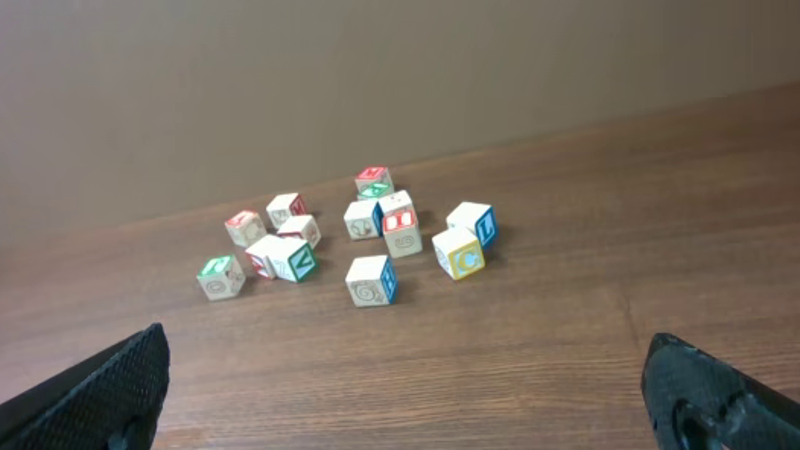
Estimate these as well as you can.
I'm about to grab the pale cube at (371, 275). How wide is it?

About 1.5 in

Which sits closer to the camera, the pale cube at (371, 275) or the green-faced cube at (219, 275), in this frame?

The pale cube

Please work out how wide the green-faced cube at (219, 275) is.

About 1.6 in

